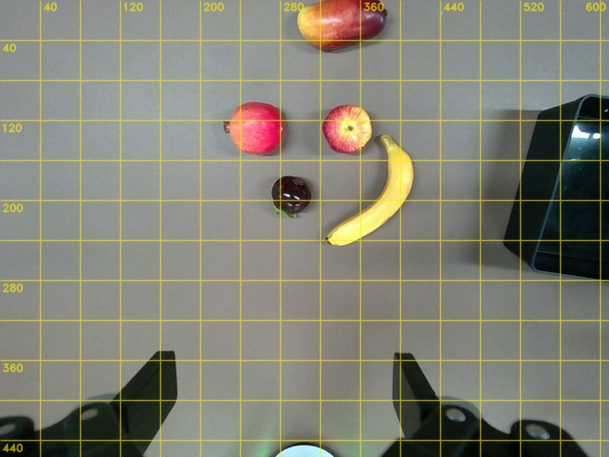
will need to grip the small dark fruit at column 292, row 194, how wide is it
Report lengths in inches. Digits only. 2.4
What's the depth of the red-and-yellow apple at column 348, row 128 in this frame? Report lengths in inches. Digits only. 20.4
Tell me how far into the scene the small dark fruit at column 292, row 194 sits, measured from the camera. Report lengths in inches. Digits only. 21.7
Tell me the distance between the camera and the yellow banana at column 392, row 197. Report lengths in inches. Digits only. 22.2
